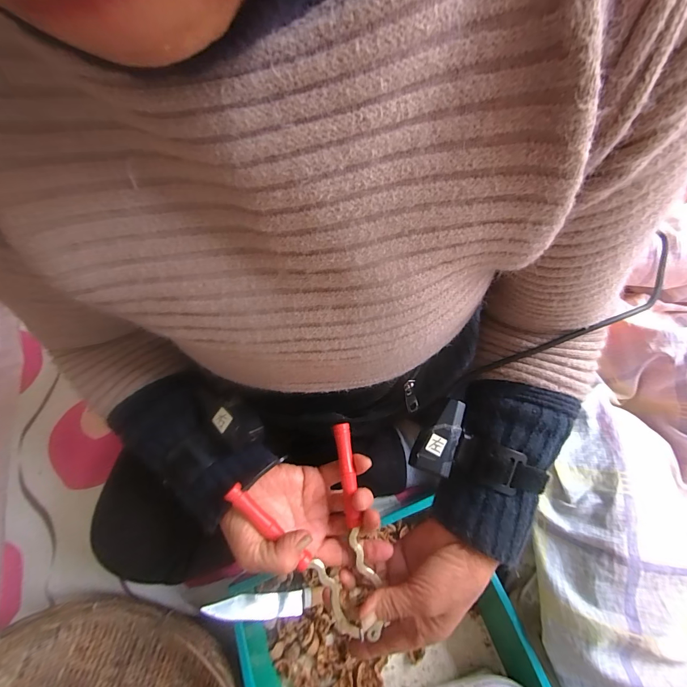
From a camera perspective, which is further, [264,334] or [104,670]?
[104,670]

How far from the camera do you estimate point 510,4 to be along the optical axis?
0.380ft

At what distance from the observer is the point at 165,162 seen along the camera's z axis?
0.150 m

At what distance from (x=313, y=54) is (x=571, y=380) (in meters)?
0.283

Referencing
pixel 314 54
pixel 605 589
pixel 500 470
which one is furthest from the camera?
pixel 605 589

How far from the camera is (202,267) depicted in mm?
176

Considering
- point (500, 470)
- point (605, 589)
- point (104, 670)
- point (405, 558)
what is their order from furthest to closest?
point (104, 670)
point (605, 589)
point (405, 558)
point (500, 470)

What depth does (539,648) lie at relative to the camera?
378 mm

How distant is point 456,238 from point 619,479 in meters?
0.365

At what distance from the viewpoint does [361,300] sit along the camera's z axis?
0.590 ft

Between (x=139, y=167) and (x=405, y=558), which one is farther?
(x=405, y=558)

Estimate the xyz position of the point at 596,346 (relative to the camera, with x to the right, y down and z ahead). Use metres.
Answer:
(0.209, 0.003, 0.279)

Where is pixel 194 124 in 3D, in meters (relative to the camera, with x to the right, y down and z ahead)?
(-0.056, -0.082, 0.127)

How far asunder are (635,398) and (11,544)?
0.912 meters

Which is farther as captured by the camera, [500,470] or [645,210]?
[500,470]

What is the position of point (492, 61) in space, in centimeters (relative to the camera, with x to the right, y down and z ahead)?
(5.5, -10.3, 12.4)

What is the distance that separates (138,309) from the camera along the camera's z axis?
0.192 meters

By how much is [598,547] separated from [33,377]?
0.851m

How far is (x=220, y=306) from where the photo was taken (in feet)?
0.618

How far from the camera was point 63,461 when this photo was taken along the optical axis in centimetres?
52.0

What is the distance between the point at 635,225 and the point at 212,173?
219 mm

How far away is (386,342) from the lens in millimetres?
206

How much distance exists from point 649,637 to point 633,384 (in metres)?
0.286
